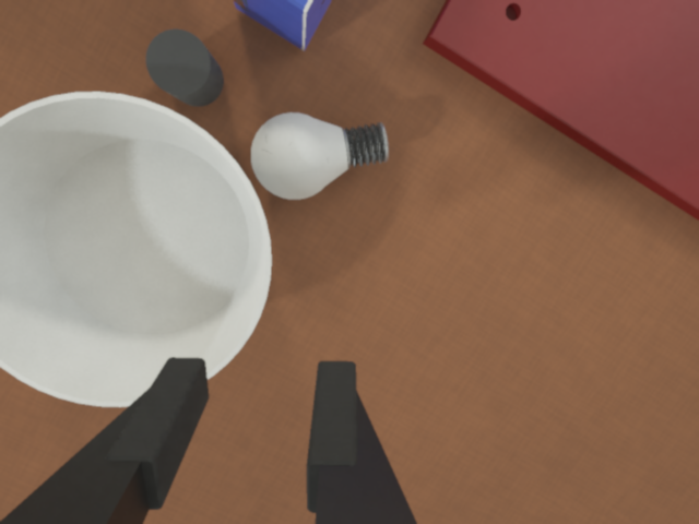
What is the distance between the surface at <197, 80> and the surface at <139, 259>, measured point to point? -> 68 millimeters
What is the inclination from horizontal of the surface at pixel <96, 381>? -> 78°
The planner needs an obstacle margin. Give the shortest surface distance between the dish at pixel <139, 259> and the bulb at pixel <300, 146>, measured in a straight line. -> 5 millimeters
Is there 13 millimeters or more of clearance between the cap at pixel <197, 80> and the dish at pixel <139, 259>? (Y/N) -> N
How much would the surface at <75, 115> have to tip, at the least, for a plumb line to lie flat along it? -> 12°
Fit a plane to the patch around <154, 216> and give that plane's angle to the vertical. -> 90°
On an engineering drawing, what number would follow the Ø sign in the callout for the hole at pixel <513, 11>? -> 6 millimeters
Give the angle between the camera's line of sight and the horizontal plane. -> 78°
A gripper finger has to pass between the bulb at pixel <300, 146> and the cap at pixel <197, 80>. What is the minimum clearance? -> 19 millimeters
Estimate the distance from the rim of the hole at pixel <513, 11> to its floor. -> 4 millimeters
